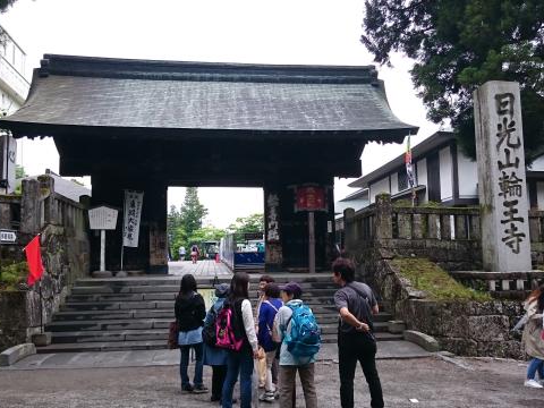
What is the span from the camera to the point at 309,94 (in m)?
18.0

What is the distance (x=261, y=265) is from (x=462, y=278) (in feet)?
35.2

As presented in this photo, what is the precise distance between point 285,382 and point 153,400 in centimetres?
219

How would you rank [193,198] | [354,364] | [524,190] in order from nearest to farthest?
[354,364] < [524,190] < [193,198]

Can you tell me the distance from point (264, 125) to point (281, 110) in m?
1.91

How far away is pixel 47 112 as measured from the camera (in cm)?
1447

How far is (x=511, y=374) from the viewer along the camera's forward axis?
8.46 m

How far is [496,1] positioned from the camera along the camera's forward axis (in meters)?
13.9

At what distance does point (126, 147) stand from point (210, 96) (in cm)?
352

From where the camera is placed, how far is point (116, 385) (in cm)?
748

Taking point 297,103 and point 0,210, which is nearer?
point 0,210

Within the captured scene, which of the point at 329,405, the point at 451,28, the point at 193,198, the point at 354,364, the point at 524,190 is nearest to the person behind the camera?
the point at 354,364

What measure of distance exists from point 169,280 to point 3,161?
769cm

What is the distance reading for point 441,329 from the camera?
9.97 meters

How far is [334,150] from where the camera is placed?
53.8ft

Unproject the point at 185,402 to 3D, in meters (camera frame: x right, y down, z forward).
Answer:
(-1.09, 2.50, 6.57)

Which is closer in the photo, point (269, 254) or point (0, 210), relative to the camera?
point (0, 210)

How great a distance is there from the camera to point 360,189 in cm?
3908

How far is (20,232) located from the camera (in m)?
11.2

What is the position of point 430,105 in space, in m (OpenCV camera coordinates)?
(4.89, -3.03, 16.11)

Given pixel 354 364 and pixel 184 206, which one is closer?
pixel 354 364

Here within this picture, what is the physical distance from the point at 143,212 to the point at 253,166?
11.9 ft

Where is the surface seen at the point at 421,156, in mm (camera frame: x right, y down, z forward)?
(7553, -2385, 26422)
